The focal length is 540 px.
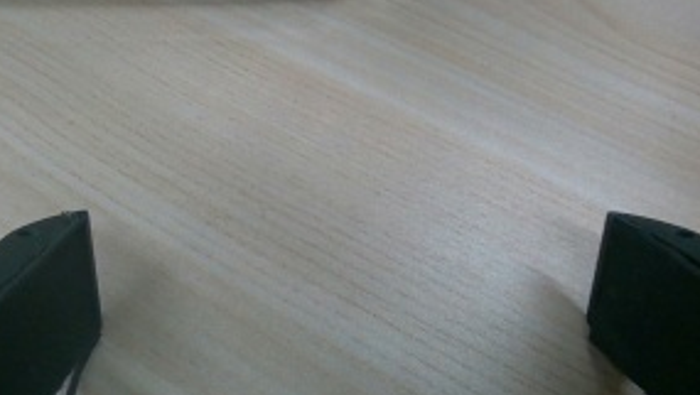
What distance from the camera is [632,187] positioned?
0.119 meters

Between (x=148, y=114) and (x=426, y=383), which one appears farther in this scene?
(x=148, y=114)

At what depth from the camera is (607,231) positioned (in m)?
0.085

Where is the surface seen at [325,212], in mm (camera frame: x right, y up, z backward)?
(-5, -3, -110)

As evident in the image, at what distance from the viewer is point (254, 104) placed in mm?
120

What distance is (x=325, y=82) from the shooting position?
0.125 meters

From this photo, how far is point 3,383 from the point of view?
0.191 feet

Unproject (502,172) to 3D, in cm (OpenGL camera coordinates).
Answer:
(3.2, 0.5, -11.8)

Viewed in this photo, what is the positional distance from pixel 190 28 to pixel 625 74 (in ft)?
0.347

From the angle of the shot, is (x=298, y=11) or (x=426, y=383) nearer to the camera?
(x=426, y=383)

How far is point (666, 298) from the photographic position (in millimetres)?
74

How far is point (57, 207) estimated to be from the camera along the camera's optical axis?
0.343ft

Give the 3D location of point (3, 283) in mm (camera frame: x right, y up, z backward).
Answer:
(-41, -10, -59)

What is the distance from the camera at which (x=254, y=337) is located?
0.097 metres

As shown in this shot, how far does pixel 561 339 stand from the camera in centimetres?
10.2

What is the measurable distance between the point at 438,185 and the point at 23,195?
0.087 m

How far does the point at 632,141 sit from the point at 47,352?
0.401 feet

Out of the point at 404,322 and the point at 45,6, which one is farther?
the point at 45,6

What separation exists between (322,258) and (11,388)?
58mm

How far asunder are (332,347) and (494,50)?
0.082 meters
